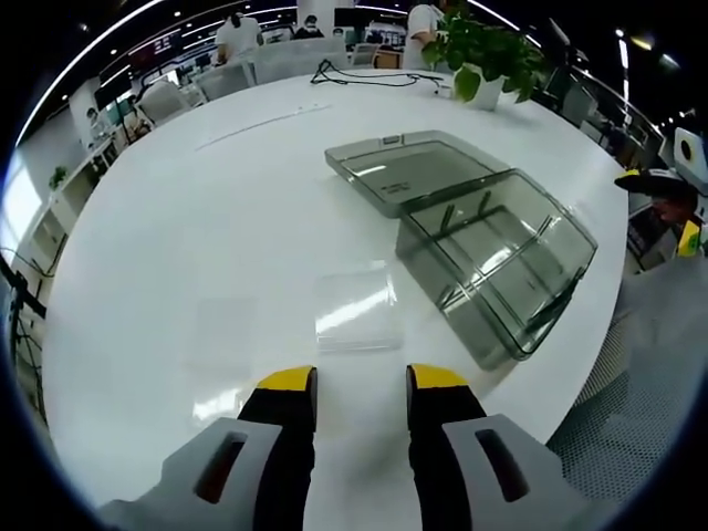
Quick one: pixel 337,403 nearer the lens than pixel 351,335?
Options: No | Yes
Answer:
Yes
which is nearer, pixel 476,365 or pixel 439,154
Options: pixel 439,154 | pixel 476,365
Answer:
pixel 476,365
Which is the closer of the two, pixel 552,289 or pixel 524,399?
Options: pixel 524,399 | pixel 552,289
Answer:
pixel 524,399
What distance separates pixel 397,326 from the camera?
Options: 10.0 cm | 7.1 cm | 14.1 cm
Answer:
14.1 cm
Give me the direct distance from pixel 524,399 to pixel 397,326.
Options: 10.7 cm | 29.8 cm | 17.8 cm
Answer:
10.7 cm
